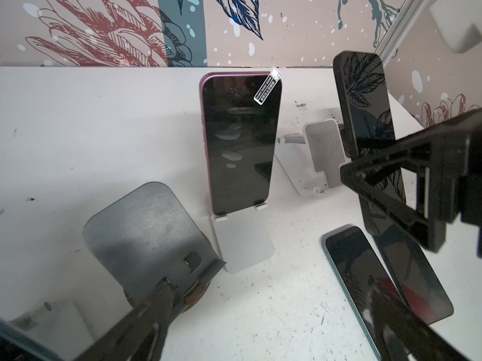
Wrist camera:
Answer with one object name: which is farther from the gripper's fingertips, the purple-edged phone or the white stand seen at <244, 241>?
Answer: The white stand
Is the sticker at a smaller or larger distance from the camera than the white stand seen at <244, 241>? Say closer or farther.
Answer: Closer
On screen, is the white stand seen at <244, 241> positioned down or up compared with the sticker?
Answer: Down
